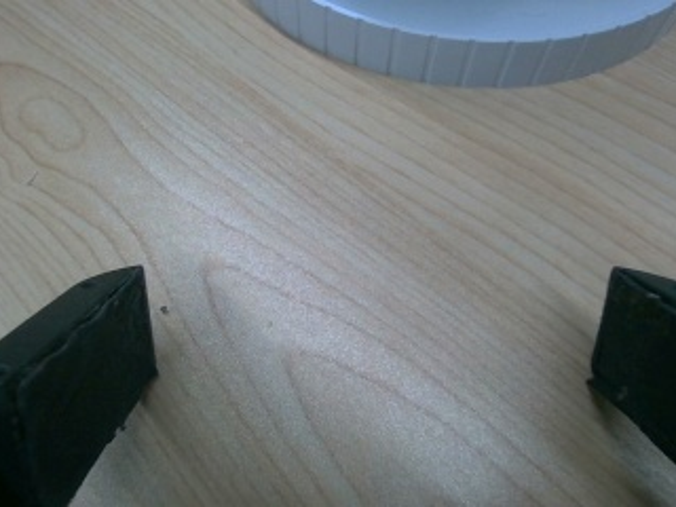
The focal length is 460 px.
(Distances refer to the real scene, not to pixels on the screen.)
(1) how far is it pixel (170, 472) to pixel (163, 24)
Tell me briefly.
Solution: The Euclidean distance from pixel (170, 472) to pixel (163, 24) measures 12.9 cm.
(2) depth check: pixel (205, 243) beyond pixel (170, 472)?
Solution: yes
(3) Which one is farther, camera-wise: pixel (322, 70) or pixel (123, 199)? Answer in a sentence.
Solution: Checking pixel (322, 70) against pixel (123, 199), the farther from the camera turns out to be pixel (322, 70).
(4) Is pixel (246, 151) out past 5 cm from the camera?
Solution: yes
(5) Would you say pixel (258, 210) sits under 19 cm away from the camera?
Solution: yes
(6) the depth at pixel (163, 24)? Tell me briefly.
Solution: Measured from the camera, pixel (163, 24) is 14.3 cm away.
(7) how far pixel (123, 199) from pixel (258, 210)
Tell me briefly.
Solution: The 3D distance between pixel (123, 199) and pixel (258, 210) comes to 3.4 cm.
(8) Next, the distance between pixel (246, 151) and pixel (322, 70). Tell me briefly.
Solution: The distance of pixel (246, 151) from pixel (322, 70) is about 3.5 cm.
